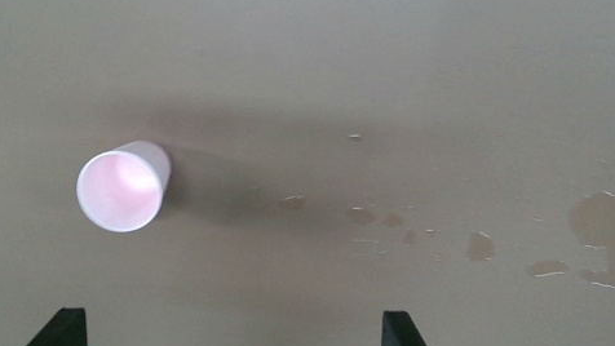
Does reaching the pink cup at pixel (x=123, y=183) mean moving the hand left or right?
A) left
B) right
A
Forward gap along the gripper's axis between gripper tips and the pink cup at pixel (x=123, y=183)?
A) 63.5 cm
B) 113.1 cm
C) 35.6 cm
C
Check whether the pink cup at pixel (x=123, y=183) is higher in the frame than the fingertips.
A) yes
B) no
A
